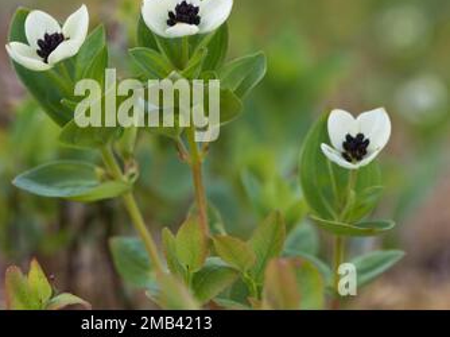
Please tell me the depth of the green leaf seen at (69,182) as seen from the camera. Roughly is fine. about 0.34 m
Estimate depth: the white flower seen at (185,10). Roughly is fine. about 0.32 m
